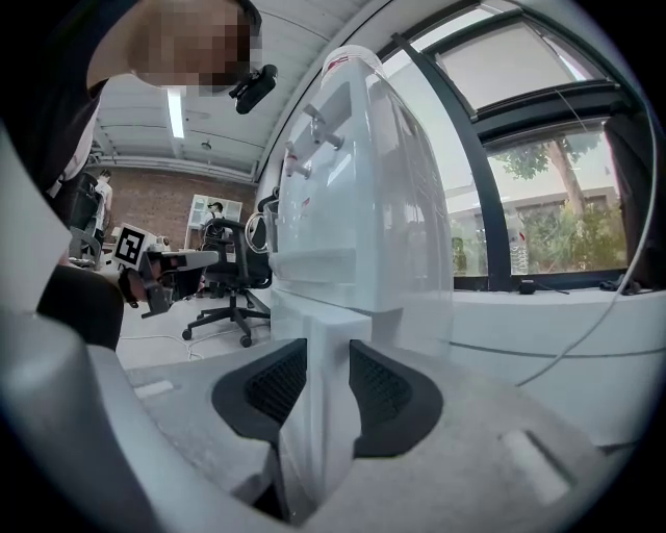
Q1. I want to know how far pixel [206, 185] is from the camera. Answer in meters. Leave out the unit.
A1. 2.67

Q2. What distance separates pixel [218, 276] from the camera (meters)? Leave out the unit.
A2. 0.80

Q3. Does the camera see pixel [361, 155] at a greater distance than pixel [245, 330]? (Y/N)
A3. N.

